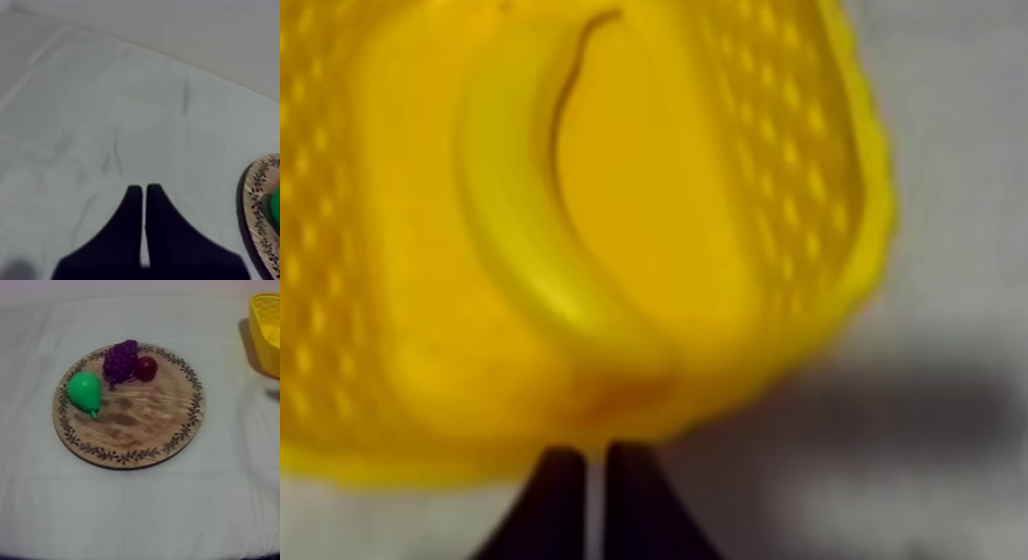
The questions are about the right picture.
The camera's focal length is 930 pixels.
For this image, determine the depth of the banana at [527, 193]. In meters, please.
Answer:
0.314 m
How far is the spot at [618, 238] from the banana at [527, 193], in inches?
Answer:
1.4 in
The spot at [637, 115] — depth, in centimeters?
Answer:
32.6 cm
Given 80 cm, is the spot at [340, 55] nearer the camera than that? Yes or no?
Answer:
yes
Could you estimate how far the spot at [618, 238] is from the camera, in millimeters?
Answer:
313 mm
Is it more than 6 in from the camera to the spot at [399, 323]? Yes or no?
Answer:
yes
